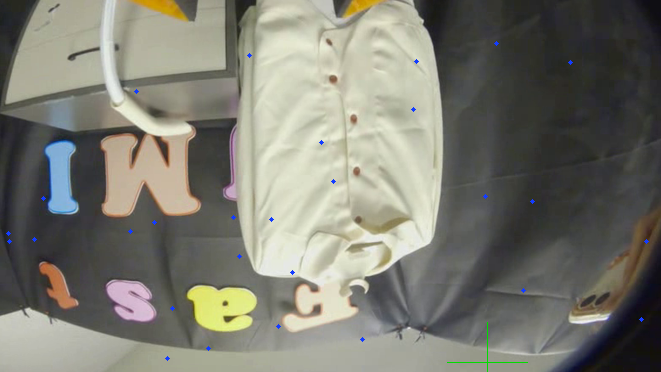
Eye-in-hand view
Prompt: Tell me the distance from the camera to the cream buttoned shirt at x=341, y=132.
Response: 0.477 meters

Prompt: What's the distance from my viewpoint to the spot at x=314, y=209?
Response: 0.489 meters

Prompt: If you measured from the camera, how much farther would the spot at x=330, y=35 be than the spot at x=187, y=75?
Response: 0.067 meters

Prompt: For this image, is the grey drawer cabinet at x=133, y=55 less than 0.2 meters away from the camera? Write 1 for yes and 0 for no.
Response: 0

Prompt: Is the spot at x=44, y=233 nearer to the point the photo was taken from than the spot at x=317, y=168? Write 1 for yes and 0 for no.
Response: 0

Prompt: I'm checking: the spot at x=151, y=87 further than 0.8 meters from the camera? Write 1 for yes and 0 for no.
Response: 0

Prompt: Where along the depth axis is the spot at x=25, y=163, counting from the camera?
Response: 0.557 meters

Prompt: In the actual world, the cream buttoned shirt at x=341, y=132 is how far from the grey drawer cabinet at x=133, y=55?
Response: 0.395 meters

